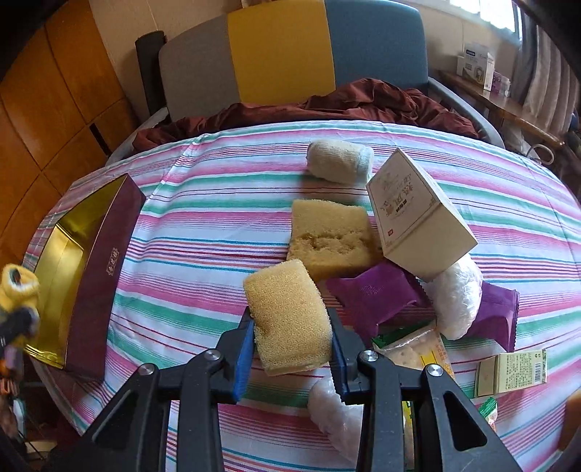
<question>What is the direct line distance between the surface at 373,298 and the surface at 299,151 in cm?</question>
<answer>Approximately 22.9 cm.</answer>
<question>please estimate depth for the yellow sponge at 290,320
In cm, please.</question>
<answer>Approximately 9.9 cm.</answer>
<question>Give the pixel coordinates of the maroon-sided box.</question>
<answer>104,261</answer>
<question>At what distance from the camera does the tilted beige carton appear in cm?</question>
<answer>Approximately 11.3 cm.</answer>
